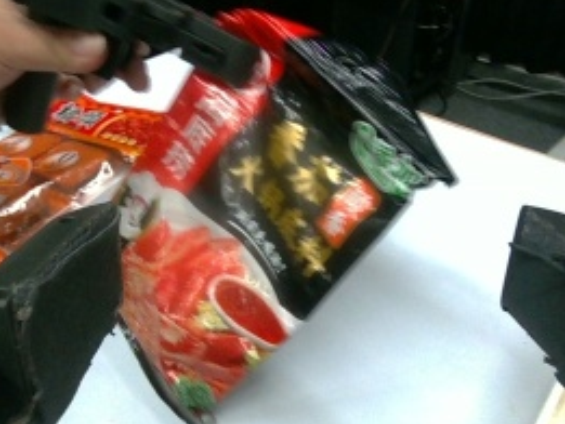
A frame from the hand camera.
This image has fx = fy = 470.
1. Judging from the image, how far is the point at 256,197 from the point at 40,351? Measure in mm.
173 mm.
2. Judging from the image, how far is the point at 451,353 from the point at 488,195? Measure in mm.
179 mm.
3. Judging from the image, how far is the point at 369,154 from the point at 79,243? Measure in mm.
152 mm.
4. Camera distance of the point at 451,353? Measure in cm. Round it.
30 cm.
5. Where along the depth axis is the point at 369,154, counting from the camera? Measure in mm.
206 mm.
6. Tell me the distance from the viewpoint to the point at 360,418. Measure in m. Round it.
0.27 m.
